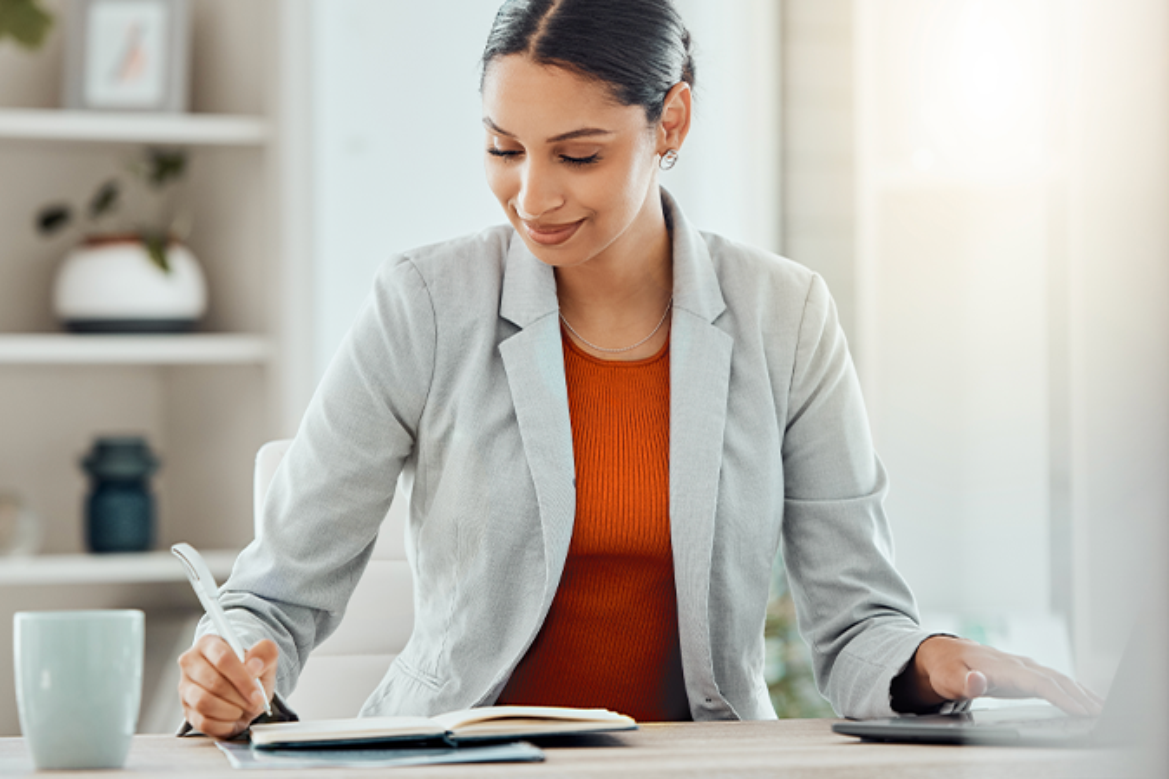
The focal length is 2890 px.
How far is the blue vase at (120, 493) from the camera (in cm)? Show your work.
Opposite edges: (120, 436), (120, 552)
True span ≈ 14.9 cm
Span in the image = 552 − 436 = 116 px
Distance from the camera = focal length × true span ÷ span in the image = 2890 × 14.9 ÷ 116 = 371.2 cm
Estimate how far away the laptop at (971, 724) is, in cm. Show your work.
Opposite edges: (840, 734), (1149, 638)
True span ≈ 26.0 cm
Span in the image = √((1149 − 840)² + (734 − 638)²) = 324 px
Distance from the camera = focal length × true span ÷ span in the image = 2890 × 26.0 ÷ 324 = 231.9 cm
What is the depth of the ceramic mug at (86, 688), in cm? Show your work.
Opposite edges: (78, 610), (78, 769)
True span ≈ 12.2 cm
Span in the image = 769 − 610 = 159 px
Distance from the camera = focal length × true span ÷ span in the image = 2890 × 12.2 ÷ 159 = 221.7 cm
